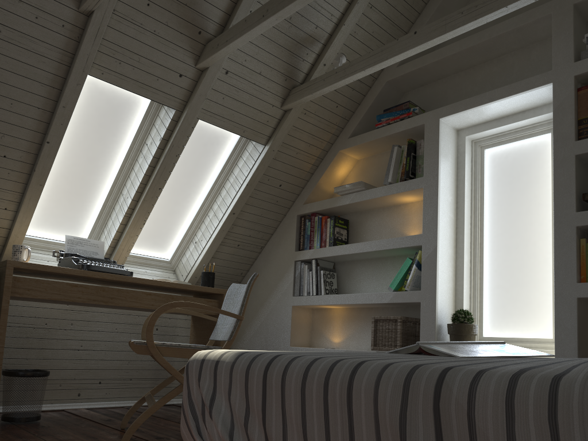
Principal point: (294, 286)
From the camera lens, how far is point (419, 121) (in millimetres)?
2944

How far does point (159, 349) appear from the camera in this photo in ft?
7.11

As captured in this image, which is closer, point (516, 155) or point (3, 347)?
point (3, 347)

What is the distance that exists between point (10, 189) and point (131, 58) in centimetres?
94

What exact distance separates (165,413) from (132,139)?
1665mm

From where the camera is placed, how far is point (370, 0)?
2.82 meters

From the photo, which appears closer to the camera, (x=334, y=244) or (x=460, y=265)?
(x=460, y=265)

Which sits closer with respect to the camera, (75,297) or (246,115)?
(75,297)

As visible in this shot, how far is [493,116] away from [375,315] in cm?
135

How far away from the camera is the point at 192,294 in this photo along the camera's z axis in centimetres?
345

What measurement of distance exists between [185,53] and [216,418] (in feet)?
7.31

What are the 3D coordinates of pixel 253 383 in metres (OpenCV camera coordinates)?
(-0.07, 0.16, 0.85)

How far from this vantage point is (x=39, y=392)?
2.61 meters

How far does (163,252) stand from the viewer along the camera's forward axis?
12.3 feet

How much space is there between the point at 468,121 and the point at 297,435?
2.59 m

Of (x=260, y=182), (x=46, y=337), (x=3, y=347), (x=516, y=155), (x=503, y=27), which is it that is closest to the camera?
(x=3, y=347)

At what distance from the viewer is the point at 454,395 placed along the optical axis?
1.95ft

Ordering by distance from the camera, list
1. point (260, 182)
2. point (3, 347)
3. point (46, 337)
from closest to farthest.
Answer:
point (3, 347) → point (46, 337) → point (260, 182)

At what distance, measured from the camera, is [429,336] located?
2.73 meters

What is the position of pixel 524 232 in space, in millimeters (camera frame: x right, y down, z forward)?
(1273, -298, 2789)

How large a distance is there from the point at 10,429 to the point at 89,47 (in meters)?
1.82

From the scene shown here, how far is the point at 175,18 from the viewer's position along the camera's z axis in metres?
2.42

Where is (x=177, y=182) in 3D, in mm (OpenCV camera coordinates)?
(-780, -696, 3385)
